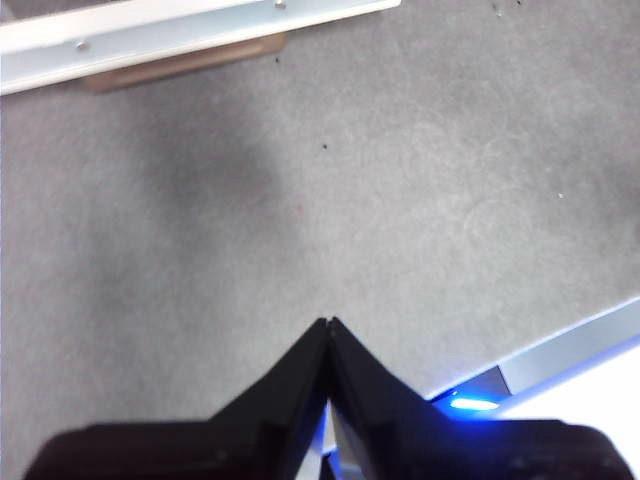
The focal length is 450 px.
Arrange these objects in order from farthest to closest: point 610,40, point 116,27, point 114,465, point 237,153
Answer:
1. point 610,40
2. point 237,153
3. point 116,27
4. point 114,465

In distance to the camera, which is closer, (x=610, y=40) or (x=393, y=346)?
(x=393, y=346)

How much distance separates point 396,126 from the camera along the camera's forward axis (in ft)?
1.112

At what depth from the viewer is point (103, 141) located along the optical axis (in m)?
0.298

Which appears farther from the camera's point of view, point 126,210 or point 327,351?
point 126,210

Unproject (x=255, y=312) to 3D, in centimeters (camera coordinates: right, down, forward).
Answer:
(-4.6, 4.6, 29.1)

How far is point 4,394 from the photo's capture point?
257mm

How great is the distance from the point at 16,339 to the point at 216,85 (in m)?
0.204

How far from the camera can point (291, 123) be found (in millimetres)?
324

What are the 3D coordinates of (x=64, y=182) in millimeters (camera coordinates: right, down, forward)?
(-166, -37, 288)

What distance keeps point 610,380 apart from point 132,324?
1.091 ft

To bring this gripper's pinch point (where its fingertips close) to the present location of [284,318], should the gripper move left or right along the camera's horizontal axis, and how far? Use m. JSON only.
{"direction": "left", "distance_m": 0.029}

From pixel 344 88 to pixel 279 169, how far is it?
0.082m

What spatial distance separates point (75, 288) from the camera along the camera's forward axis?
0.276 metres

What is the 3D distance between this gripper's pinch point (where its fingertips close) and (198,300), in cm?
18.3

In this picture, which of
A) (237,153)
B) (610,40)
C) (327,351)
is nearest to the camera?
(327,351)

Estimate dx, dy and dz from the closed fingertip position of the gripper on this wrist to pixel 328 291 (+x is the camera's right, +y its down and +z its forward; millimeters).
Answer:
(0, 4, 180)

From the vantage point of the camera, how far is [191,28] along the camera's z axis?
10.98 inches

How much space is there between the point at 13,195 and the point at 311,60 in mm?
218

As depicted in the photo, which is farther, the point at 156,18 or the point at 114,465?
the point at 156,18

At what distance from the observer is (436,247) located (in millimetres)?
324

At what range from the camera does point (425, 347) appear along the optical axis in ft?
1.007

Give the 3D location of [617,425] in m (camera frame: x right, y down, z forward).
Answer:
(0.208, 0.133, 0.326)

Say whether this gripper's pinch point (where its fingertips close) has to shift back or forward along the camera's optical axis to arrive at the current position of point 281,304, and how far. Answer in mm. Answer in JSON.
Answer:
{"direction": "forward", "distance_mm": 172}

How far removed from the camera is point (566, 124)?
36.7 centimetres

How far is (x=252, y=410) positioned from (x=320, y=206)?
0.239m

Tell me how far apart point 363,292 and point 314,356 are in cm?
20.5
